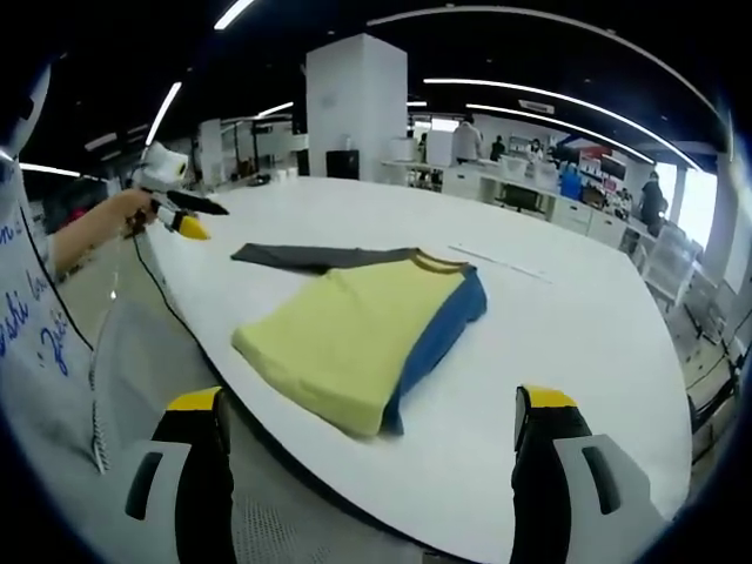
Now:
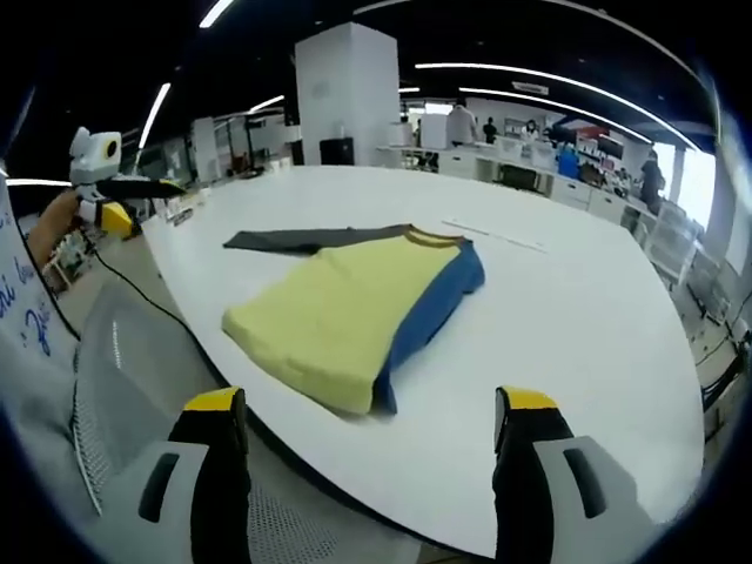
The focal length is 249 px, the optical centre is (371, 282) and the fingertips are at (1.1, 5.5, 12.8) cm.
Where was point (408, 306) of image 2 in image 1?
[416, 332]
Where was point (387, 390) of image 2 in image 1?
[395, 414]
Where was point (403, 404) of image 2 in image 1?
[410, 426]
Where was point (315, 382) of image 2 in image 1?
[328, 405]
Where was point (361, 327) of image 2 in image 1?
[371, 351]
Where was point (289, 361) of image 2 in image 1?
[302, 383]
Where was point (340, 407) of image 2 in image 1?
[352, 428]
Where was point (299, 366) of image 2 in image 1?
[311, 388]
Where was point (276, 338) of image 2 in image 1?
[289, 360]
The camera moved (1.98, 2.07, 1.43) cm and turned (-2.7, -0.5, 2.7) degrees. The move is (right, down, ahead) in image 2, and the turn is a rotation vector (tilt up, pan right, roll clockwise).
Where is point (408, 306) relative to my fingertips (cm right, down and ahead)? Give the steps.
Same point in image 1: (416, 332)
Lens distortion: too large to triangulate
Depth by eye ~ 33.9 cm
Right of the camera = (x - centre x) * depth / focal length = (408 - 371) * 33.9 / 249 = 5.0 cm
Down from the camera = (y - centre y) * depth / focal length = (306 - 282) * 33.9 / 249 = 3.3 cm
Offset = (right, down, depth) - fingertips = (5.0, 3.3, 33.9) - (1.1, 5.5, 12.8) = (3.9, -2.2, 21.1) cm
Between the fingers? no
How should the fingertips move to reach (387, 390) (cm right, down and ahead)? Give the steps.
Same point in image 1: (395, 414)
Lens distortion: too large to triangulate
Depth by eye ~ 22.3 cm
Right of the camera ~ 1.5 cm
Down from the camera ~ 10.4 cm
Offset = (right, down, depth) - fingertips = (1.5, 10.4, 22.3) - (1.1, 5.5, 12.8) = (0.4, 4.9, 9.5) cm
Between the fingers? no
